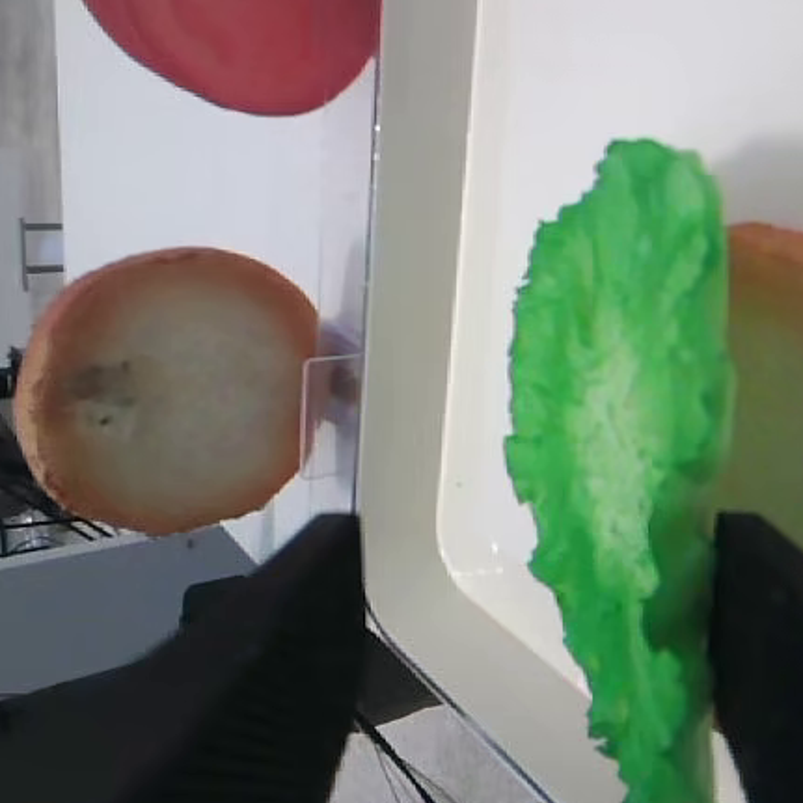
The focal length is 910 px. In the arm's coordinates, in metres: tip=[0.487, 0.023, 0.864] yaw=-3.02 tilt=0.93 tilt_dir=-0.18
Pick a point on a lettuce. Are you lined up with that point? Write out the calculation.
Lettuce: pixel (621, 366)
Spot straight below the gripper: (598, 554)
Gap right in the picture ≈ 0.001 m
Gap up in the picture ≈ 0.027 m
Picture right, in the arm's axes = (cos(yaw), sin(yaw)) = (cos(-3.02), sin(-3.02)) = (-0.993, -0.121)
Picture up, in the arm's axes = (-sin(yaw), cos(yaw)) = (0.121, -0.993)
Move = gap right · picture right + gap up · picture up = 0.001 · (-0.993, -0.121) + 0.027 · (0.121, -0.993) = (0.002, -0.027) m
New position = tip + move = (0.487, 0.023) + (0.002, -0.027) = (0.489, -0.004) m
Distance to move = √(0.002² + (-0.027)²) = 0.027 m
Lined up (within 0.02 m)? 0.027 ≥ 0.02, so no
